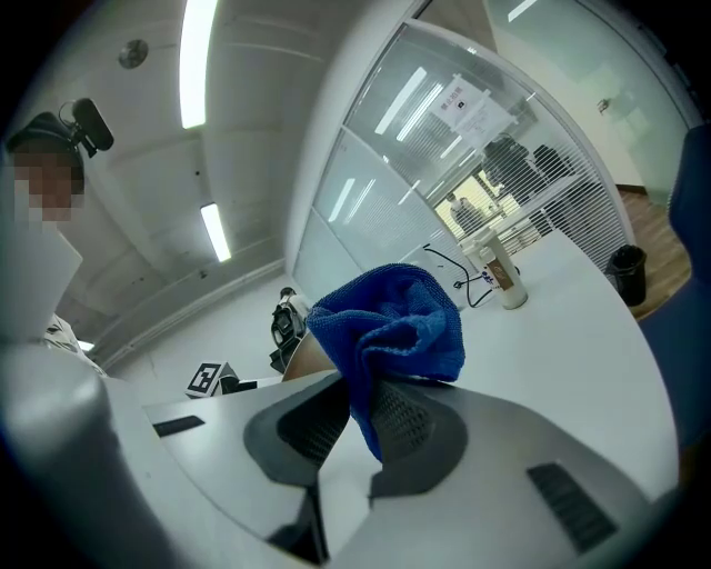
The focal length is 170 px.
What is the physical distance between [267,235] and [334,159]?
243.2cm

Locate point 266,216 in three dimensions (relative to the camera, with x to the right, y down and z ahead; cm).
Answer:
(-177.1, -131.3, 278.1)

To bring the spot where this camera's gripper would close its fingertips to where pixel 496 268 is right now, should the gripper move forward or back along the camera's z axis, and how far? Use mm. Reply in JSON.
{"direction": "forward", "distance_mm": 182}

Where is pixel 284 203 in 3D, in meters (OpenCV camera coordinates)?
(-1.200, -1.307, 2.386)

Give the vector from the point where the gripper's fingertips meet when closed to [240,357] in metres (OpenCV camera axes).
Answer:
(-2.143, 1.224, 2.402)

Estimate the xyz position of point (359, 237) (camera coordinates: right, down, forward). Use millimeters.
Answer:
(-11, -510, 1715)

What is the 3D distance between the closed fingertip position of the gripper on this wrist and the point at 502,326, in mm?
360

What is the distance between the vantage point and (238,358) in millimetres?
2484

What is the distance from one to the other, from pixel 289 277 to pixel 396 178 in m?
3.104

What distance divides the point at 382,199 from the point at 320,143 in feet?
3.164

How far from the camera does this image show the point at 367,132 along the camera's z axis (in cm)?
109.7

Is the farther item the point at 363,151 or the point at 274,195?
the point at 274,195

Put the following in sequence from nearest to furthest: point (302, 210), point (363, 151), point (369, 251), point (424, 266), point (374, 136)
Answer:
point (424, 266)
point (374, 136)
point (363, 151)
point (369, 251)
point (302, 210)

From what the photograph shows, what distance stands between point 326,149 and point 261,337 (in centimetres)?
311.8

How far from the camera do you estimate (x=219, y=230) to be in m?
1.760

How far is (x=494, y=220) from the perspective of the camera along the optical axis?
87.0 cm

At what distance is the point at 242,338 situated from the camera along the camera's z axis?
8.739 feet

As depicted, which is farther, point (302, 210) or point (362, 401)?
point (302, 210)

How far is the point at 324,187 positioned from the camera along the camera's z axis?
1699 mm

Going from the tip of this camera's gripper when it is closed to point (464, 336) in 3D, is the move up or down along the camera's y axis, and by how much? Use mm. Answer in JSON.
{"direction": "down", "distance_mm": 71}

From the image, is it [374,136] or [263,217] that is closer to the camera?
[374,136]

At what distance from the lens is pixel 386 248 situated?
1.548 metres

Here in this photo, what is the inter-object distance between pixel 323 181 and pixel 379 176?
2.468ft

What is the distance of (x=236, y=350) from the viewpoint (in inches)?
99.34

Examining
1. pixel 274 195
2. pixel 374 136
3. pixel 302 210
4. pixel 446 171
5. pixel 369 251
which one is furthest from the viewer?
pixel 274 195

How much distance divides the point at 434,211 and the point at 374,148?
713 mm

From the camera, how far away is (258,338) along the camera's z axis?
109.55 inches
